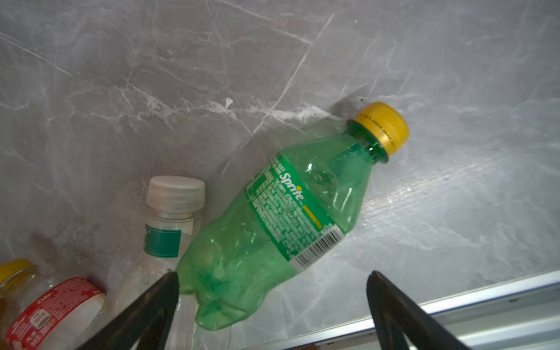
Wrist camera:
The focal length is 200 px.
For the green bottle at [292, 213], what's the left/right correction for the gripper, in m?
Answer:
0.011 meters to the right
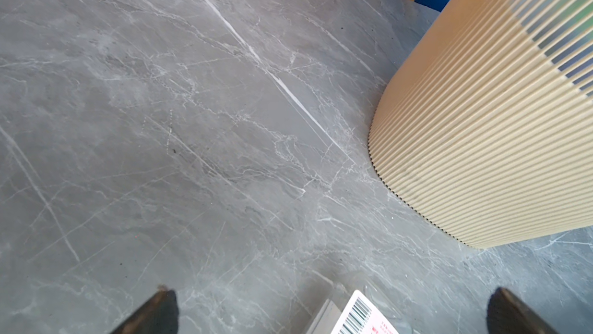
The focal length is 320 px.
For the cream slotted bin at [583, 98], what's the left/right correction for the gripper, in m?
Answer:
0.155 meters to the right
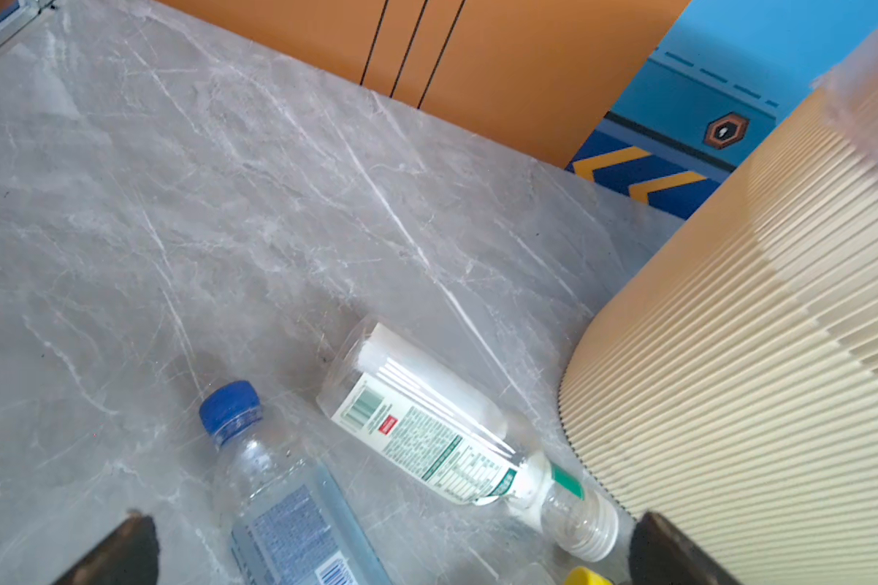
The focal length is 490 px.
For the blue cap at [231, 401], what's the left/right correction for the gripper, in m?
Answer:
0.089 meters to the left
